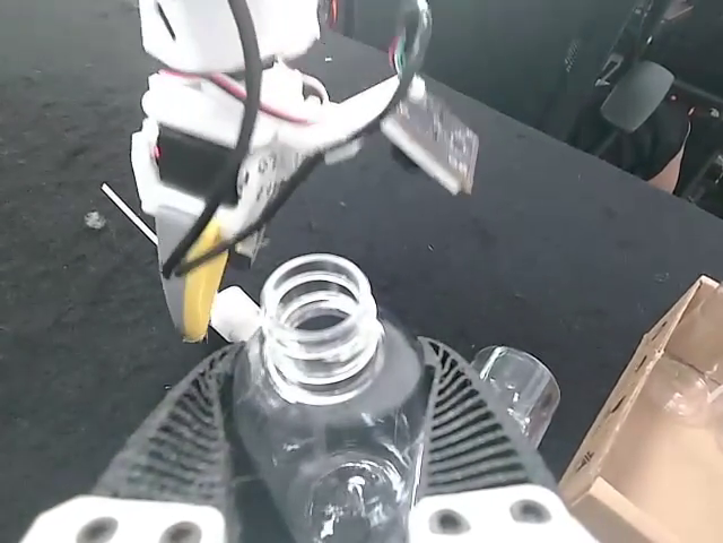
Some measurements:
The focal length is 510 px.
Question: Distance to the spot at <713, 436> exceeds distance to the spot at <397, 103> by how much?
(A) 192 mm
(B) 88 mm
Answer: B

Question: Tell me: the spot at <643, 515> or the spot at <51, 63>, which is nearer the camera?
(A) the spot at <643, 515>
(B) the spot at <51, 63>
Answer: A

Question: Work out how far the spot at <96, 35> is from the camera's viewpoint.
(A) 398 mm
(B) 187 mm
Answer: A

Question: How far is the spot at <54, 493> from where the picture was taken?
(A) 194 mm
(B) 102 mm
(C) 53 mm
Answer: A

